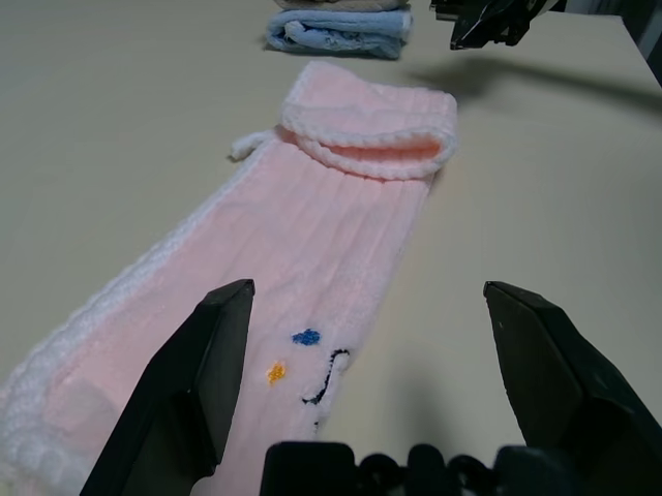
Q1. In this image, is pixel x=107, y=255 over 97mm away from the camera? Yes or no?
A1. yes

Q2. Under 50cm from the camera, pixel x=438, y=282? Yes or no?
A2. yes

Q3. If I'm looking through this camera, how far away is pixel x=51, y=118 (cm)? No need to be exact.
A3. approximately 34cm

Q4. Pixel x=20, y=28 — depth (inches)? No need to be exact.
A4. approximately 20in

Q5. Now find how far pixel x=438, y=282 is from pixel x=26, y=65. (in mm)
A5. approximately 483mm

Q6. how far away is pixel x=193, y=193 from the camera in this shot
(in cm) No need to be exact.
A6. approximately 27cm

